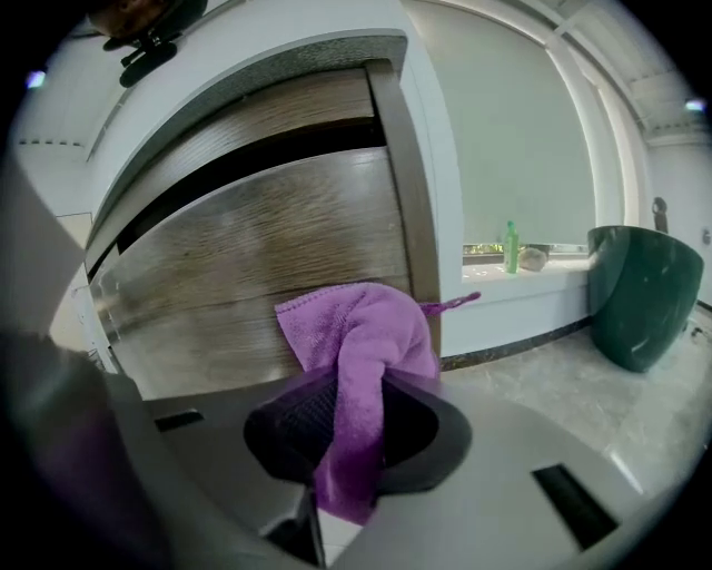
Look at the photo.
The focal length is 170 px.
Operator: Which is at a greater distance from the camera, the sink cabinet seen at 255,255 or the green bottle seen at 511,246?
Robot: The green bottle.
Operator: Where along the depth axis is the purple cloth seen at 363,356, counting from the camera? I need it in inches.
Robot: 3.6 inches.
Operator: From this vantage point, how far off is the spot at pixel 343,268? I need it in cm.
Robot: 9.6 centimeters.
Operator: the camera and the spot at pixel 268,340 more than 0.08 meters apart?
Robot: Yep.
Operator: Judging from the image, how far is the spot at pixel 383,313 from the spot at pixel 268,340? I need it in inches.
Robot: 3.1 inches.
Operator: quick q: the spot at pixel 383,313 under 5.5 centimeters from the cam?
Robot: Nope.
